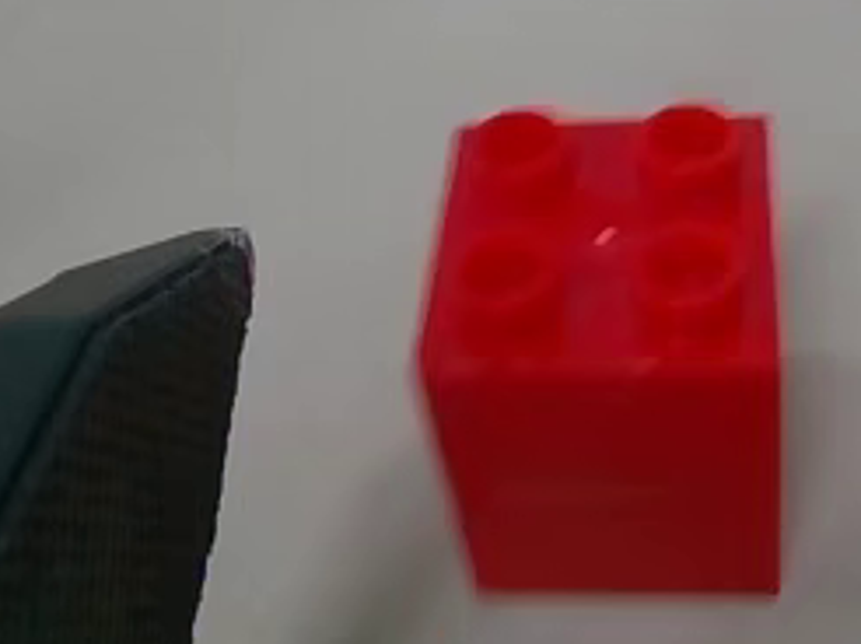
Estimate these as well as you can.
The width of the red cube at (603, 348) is 2.8 centimeters.
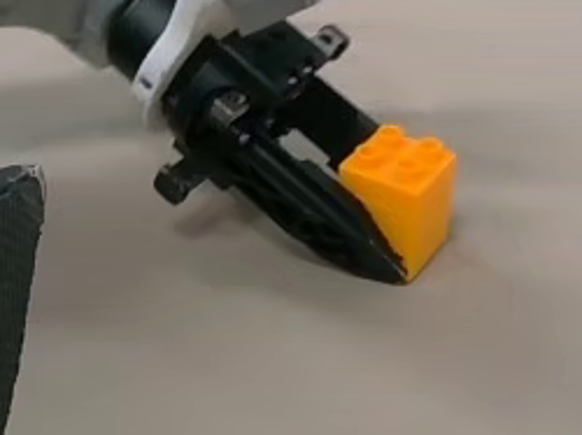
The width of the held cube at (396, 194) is 3.5 centimeters.
